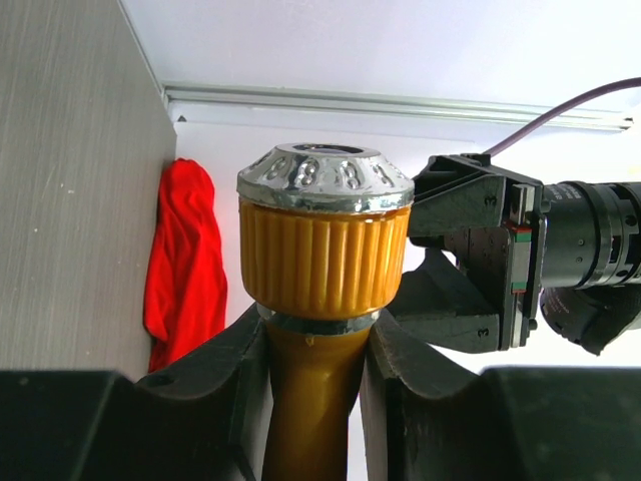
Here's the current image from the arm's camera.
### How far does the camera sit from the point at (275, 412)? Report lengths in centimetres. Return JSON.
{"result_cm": 10.0}

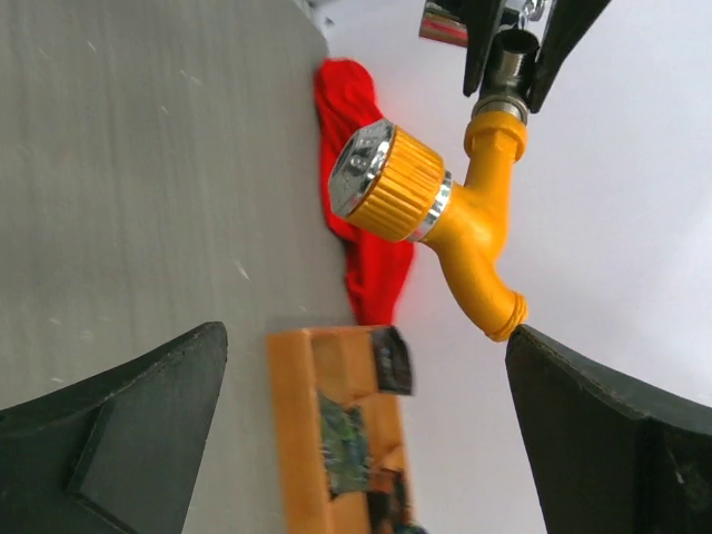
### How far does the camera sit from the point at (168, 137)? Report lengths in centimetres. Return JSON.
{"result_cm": 41.6}

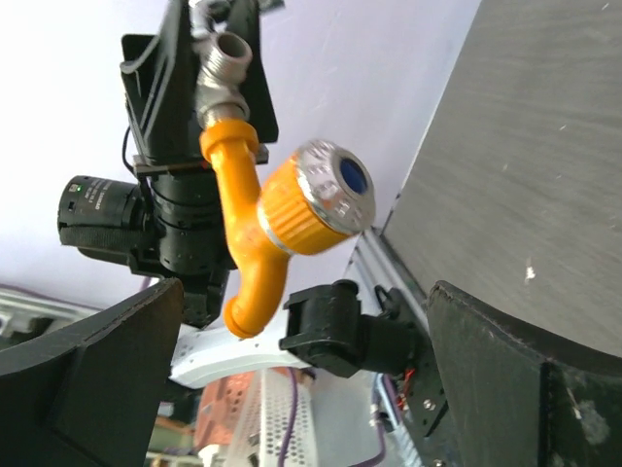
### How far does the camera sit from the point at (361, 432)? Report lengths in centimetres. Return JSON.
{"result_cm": 55.5}

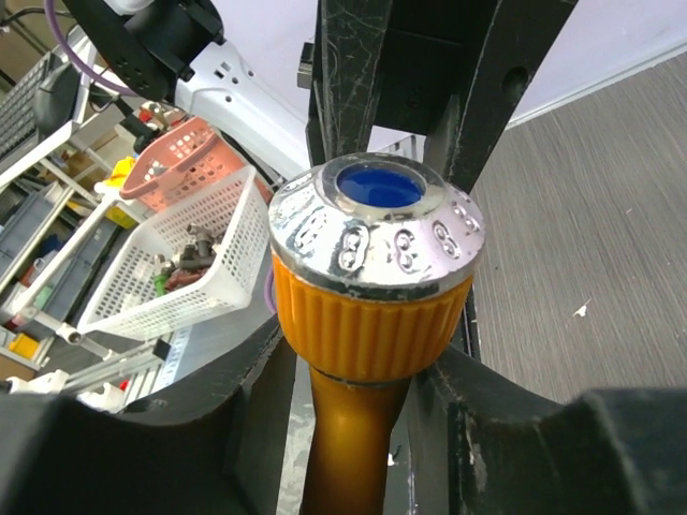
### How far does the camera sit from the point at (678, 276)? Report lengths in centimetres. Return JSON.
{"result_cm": 38.5}

